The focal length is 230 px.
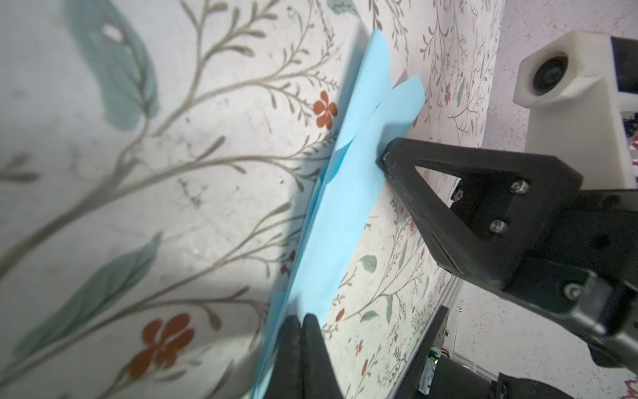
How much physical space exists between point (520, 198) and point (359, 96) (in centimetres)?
9.1

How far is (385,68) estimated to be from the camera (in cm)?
11.9

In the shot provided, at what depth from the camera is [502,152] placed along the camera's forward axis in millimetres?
124

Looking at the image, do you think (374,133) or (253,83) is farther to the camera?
(374,133)

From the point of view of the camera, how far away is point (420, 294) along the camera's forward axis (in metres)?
0.265

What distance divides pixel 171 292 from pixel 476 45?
0.359 meters

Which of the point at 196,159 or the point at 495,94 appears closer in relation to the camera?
the point at 196,159

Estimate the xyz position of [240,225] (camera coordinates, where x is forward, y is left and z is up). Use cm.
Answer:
(7.1, 2.5, -0.8)

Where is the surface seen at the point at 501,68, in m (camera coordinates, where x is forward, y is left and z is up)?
(0.434, -0.320, 0.217)

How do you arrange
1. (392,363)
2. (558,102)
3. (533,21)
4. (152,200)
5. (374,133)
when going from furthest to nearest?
1. (533,21)
2. (392,363)
3. (558,102)
4. (374,133)
5. (152,200)

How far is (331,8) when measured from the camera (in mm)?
86

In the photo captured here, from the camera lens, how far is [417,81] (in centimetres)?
15.6

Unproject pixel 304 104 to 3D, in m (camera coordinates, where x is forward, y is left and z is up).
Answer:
(0.084, 0.006, 0.032)

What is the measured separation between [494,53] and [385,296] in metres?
0.407

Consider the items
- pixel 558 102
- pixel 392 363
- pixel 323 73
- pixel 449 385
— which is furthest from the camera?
pixel 449 385

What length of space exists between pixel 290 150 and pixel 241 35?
1.37 inches

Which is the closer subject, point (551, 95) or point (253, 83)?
point (253, 83)

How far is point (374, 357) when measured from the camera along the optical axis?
185 mm

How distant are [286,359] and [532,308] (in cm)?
10.8

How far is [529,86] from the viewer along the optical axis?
6.04 inches

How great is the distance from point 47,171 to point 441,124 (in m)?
0.253

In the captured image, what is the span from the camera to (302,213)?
93 millimetres

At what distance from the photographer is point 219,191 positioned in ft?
0.209
